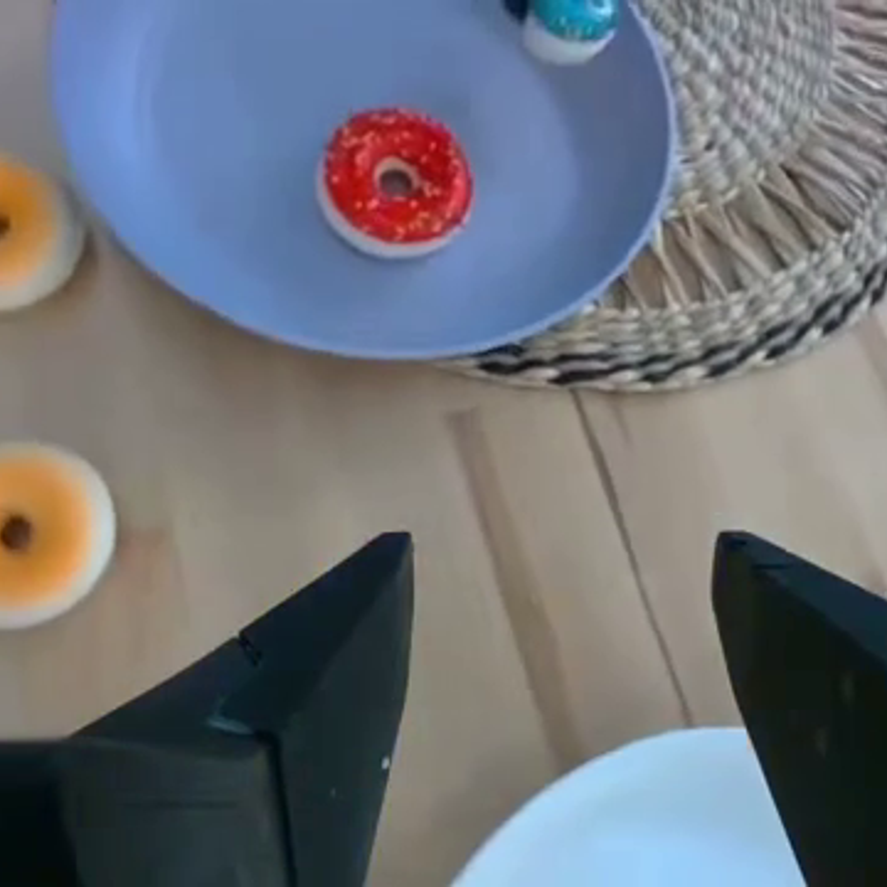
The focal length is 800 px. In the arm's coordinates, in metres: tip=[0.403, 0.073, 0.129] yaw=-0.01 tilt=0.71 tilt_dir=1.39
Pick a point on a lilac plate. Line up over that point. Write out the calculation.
Lilac plate: at (205, 87)
Spot straight below the gripper: (472, 655)
Offset right in the picture ≈ -0.097 m
Offset up in the picture ≈ 0.181 m
Picture right, in the arm's axes = (cos(yaw), sin(yaw)) = (cos(-0.01), sin(-0.01)) = (1.000, -0.010)
Picture up, in the arm's axes = (-sin(yaw), cos(yaw)) = (0.010, 1.000)
Move = offset right × picture right + offset up × picture up = -0.097 × (1.000, -0.010) + 0.181 × (0.010, 1.000) = (-0.095, 0.182) m
New position = tip + move = (0.403, 0.073) + (-0.095, 0.182) = (0.308, 0.255) m
Distance to move = √((-0.095)² + 0.182²) = 0.205 m
Lined up already (within 0.02 m)? 0.205 ≥ 0.02, so no
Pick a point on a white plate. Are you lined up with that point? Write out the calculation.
White plate: at (661, 816)
Spot straight below the gripper: (472, 655)
Offset right in the picture ≈ 0.055 m
Offset up in the picture ≈ -0.045 m
Picture right, in the arm's axes = (cos(yaw), sin(yaw)) = (cos(-0.01), sin(-0.01)) = (1.000, -0.010)
Picture up, in the arm's axes = (-sin(yaw), cos(yaw)) = (0.010, 1.000)
Move = offset right × picture right + offset up × picture up = 0.055 × (1.000, -0.010) + (-0.045) × (0.010, 1.000) = (0.055, -0.046) m
New position = tip + move = (0.403, 0.073) + (0.055, -0.046) = (0.458, 0.027) m
Distance to move = √(0.055² + (-0.046)²) = 0.072 m
Lined up (within 0.02 m)? 0.072 ≥ 0.02, so no
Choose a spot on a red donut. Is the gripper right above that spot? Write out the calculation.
Red donut: at (397, 173)
Spot straight below the gripper: (472, 655)
Offset right in the picture ≈ -0.031 m
Offset up in the picture ≈ 0.146 m
Picture right, in the arm's axes = (cos(yaw), sin(yaw)) = (cos(-0.01), sin(-0.01)) = (1.000, -0.010)
Picture up, in the arm's axes = (-sin(yaw), cos(yaw)) = (0.010, 1.000)
Move = offset right × picture right + offset up × picture up = -0.031 × (1.000, -0.010) + 0.146 × (0.010, 1.000) = (-0.030, 0.146) m
New position = tip + move = (0.403, 0.073) + (-0.030, 0.146) = (0.373, 0.219) m
Distance to move = √((-0.030)² + 0.146²) = 0.149 m
Lined up (within 0.02 m)? 0.149 ≥ 0.02, so no
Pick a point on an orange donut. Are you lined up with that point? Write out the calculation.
Orange donut: at (13, 528)
Spot straight below the gripper: (472, 655)
Offset right in the picture ≈ -0.127 m
Offset up in the picture ≈ 0.029 m
Picture right, in the arm's axes = (cos(yaw), sin(yaw)) = (cos(-0.01), sin(-0.01)) = (1.000, -0.010)
Picture up, in the arm's axes = (-sin(yaw), cos(yaw)) = (0.010, 1.000)
Move = offset right × picture right + offset up × picture up = -0.127 × (1.000, -0.010) + 0.029 × (0.010, 1.000) = (-0.127, 0.030) m
New position = tip + move = (0.403, 0.073) + (-0.127, 0.030) = (0.276, 0.103) m
Distance to move = √((-0.127)² + 0.030²) = 0.130 m
Lined up (within 0.02 m)? 0.130 ≥ 0.02, so no
